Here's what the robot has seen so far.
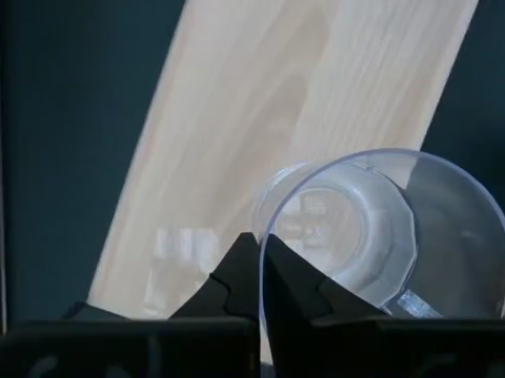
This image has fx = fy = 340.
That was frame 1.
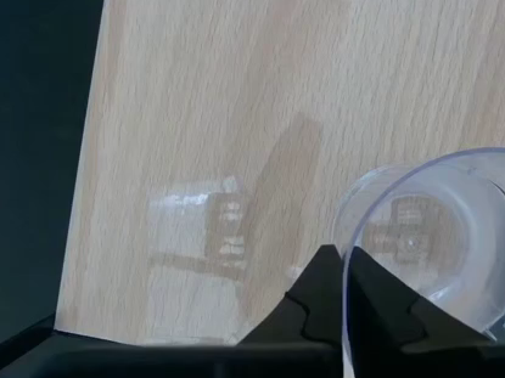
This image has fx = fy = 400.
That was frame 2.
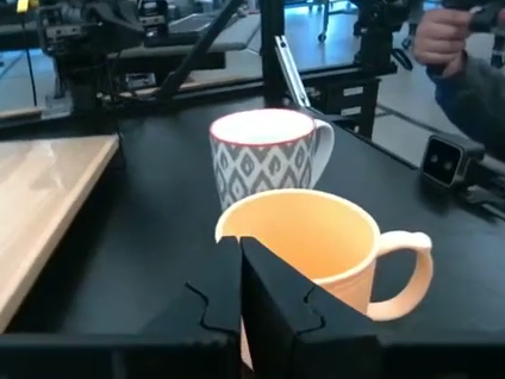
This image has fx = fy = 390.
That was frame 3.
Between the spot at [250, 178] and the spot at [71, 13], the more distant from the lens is the spot at [71, 13].
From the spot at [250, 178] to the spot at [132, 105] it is 19 inches.
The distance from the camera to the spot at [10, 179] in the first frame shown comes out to 11 inches.
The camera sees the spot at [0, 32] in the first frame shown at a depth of 11 inches.
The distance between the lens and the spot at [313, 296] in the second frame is 3 inches.
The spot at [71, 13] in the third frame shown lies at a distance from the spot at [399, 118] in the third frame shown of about 118 inches.
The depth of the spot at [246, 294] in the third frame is 3 inches.
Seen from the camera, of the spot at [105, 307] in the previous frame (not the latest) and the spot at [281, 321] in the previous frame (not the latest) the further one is the spot at [105, 307] in the previous frame (not the latest).
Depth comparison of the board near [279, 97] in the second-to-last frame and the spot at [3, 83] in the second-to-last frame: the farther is the spot at [3, 83] in the second-to-last frame.
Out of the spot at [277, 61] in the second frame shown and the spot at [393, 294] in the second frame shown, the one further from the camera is the spot at [277, 61] in the second frame shown.
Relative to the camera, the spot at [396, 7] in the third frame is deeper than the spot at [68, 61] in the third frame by 7 inches.
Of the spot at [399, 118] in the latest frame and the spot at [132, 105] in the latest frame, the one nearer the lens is the spot at [132, 105] in the latest frame.
